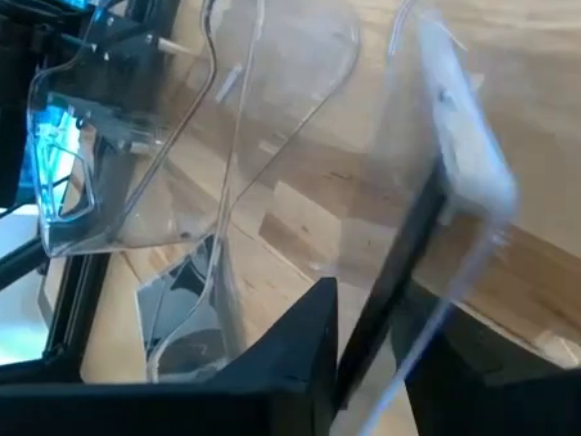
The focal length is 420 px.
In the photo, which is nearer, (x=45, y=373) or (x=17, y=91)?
(x=17, y=91)

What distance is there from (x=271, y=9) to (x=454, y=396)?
30.7 cm

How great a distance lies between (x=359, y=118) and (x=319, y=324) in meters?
0.19

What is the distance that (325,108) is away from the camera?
10.34 inches

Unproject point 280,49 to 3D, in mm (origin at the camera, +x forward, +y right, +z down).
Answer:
(299, -6, -120)

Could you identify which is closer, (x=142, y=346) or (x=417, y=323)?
(x=417, y=323)

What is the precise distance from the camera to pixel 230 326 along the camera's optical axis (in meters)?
0.32

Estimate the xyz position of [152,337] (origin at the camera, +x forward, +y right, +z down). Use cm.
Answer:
(39.8, -12.8, 11.2)

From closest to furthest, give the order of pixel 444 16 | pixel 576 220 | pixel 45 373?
pixel 576 220 < pixel 444 16 < pixel 45 373

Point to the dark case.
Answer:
[402, 256]

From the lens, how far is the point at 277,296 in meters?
0.28

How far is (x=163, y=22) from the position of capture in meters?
0.42

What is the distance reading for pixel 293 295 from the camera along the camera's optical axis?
272 millimetres

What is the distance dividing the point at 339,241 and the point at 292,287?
0.05m

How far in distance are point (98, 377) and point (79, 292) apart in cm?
10.1

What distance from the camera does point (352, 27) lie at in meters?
0.25

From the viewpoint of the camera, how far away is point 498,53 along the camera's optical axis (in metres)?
0.19

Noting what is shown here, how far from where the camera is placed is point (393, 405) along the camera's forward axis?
0.21 meters
